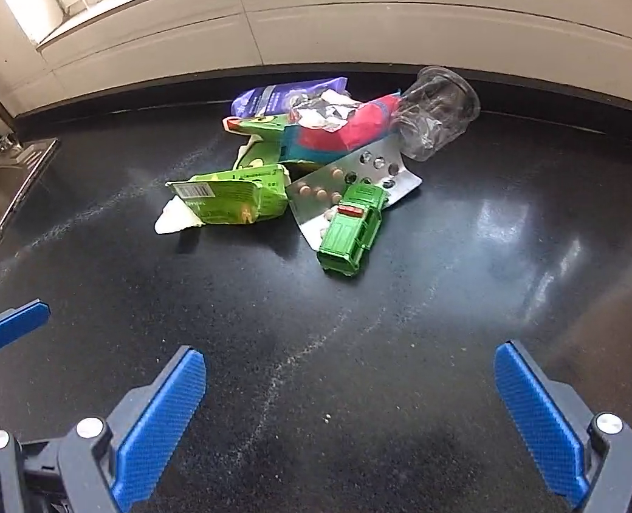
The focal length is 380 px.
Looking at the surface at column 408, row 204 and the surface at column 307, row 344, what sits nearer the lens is the surface at column 307, row 344.
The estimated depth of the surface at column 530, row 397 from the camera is 85 mm.
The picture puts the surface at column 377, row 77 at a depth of 356 mm.
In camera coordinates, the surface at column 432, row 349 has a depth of 241 mm.
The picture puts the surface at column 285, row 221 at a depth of 325 mm.
